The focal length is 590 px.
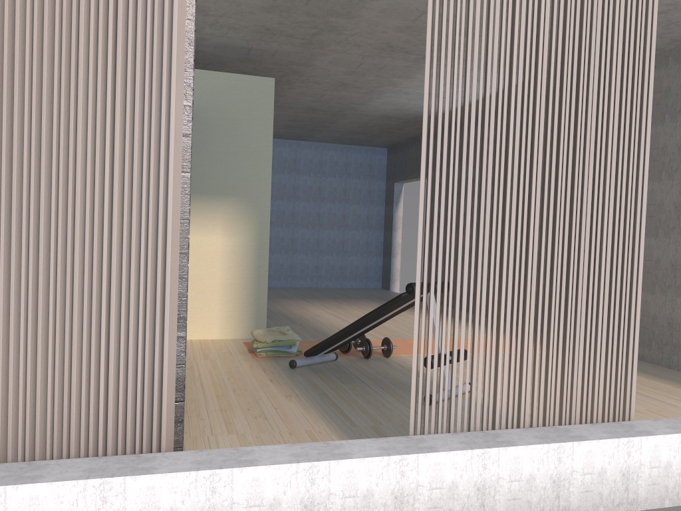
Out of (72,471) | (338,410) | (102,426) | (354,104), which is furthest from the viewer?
(354,104)

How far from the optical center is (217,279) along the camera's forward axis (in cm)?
559

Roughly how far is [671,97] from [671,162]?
563mm

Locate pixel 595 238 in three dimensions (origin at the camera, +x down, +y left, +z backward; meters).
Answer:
(-0.07, -1.12, -2.60)

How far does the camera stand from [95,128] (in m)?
1.98

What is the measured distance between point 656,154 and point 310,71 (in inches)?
137

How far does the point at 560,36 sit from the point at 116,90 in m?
1.78

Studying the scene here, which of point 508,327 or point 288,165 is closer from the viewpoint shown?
point 508,327

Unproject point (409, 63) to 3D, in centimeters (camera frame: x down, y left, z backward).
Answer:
(-191, -69, -587)

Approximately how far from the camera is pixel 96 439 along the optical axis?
6.67 feet

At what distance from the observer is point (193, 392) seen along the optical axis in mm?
3768

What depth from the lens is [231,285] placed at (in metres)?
5.63

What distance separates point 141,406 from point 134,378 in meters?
0.10

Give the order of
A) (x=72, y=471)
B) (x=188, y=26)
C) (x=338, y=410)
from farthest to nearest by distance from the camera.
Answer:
(x=338, y=410)
(x=188, y=26)
(x=72, y=471)

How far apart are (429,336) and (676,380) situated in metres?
3.30

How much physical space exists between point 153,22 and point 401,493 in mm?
1867

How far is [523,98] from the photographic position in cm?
245

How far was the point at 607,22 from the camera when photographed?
8.39 ft

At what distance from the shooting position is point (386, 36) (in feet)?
16.8

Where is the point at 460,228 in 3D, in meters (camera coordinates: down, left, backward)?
(-0.11, -0.48, -2.37)

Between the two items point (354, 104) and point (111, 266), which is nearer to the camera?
point (111, 266)

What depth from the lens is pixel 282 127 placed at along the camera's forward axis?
9743 millimetres

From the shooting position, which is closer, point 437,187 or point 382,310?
point 437,187
